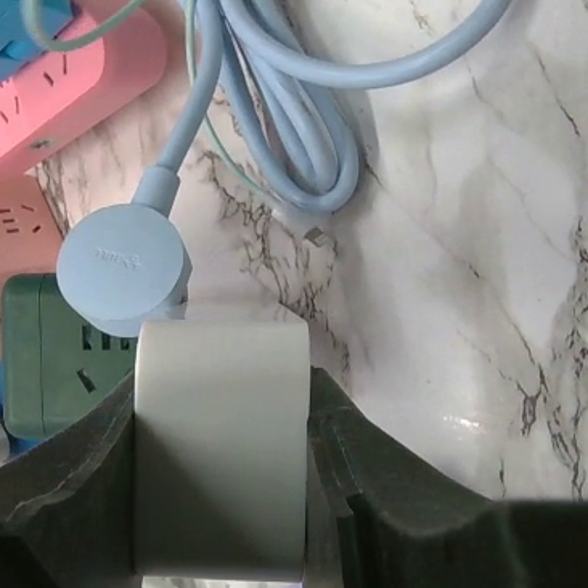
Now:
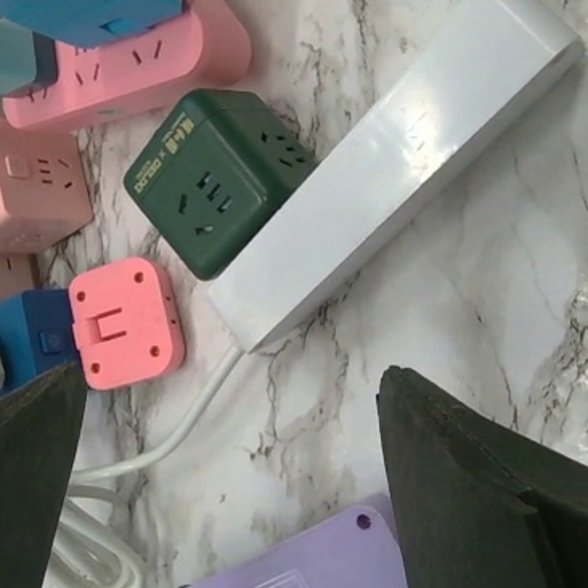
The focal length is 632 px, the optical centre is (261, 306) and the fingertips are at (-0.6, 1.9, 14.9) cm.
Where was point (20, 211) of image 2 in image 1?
out of view
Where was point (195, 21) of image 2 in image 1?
[91, 23]
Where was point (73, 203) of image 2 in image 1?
[45, 246]
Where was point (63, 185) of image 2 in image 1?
[31, 230]
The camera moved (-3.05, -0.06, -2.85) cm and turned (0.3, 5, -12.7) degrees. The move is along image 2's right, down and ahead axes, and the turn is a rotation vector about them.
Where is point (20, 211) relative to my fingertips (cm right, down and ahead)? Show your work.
Match in image 1: out of view, so can't triangulate
Depth ≈ 34.4 cm
Right of the camera = (x - centre x) · depth / focal length = (20 - 261) · 34.4 / 632 = -13.1 cm
Down from the camera = (y - centre y) · depth / focal length = (211 - 306) · 34.4 / 632 = -5.2 cm
Offset = (right, down, depth) - fingertips = (-13.1, -5.2, 34.4) - (-0.6, 1.9, 14.9) = (-12.5, -7.1, 19.5) cm
Between the fingers? no
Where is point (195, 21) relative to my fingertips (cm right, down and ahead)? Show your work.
Match in image 1: (91, 23)
Lens distortion: small
With the camera's turn undone = (91, 23) rotated by (-0.3, -5, 12.7) degrees = (100, -17)
Parallax in x = 100 - 195 = -95 px
Pixels from centre = 100 - 261 = -161 px
Depth = (focal length · move right - pixels from centre · move ahead) / parallax = (632 · (-3.05) - (-161) · (-2.85)) / (-95) = (-1927.6 - 458.85) / (-95) = -2386.45 / (-95) = 25.1 cm
Right of the camera ≈ -2.7 cm
Down from the camera ≈ -11.5 cm
Offset = (right, down, depth) - fingertips = (-2.7, -11.5, 25.1) - (-0.6, 1.9, 14.9) = (-2.1, -13.4, 10.2) cm
Between the fingers? no
